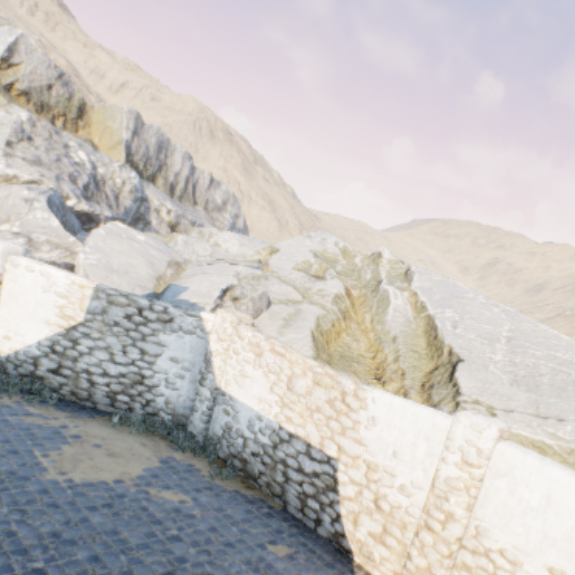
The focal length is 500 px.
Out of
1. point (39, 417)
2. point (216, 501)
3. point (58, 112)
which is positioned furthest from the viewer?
point (58, 112)

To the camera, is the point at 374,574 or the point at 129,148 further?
the point at 129,148

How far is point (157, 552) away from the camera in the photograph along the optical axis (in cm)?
723

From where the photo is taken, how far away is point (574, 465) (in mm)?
8209

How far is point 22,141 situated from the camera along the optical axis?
908 inches

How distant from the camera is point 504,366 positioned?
448 inches

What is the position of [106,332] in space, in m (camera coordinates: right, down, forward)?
(-4.27, 1.17, 12.37)

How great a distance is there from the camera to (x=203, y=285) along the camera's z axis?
45.8 feet

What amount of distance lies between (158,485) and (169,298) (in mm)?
5683

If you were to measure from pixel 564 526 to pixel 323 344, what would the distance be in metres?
8.56

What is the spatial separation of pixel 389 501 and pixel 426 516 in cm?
81

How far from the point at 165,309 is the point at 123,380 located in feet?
6.74

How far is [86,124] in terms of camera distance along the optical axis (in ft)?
110

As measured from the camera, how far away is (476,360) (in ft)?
38.6

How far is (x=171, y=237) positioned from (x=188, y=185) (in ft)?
31.2

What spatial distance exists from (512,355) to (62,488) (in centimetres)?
1017

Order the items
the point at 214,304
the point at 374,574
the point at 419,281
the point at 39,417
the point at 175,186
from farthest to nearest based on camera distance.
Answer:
the point at 175,186 > the point at 419,281 > the point at 214,304 > the point at 39,417 > the point at 374,574

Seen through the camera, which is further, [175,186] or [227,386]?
[175,186]

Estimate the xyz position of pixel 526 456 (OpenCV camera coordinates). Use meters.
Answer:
(3.37, 2.38, 6.42)

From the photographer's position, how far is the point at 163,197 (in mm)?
31160

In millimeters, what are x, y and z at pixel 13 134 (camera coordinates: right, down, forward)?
(-11040, -6020, 22776)

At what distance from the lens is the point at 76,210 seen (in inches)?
907

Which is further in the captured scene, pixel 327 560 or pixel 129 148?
pixel 129 148
